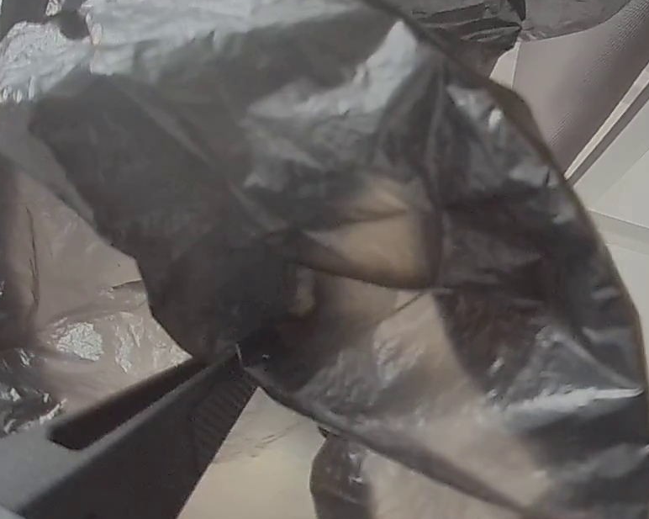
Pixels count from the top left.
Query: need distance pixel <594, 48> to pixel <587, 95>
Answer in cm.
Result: Around 3.9 cm
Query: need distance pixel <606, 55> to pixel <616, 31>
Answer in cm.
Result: Around 2.0 cm
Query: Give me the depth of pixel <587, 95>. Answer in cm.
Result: Around 27.9 cm
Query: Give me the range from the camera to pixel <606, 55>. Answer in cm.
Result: Around 24.8 cm
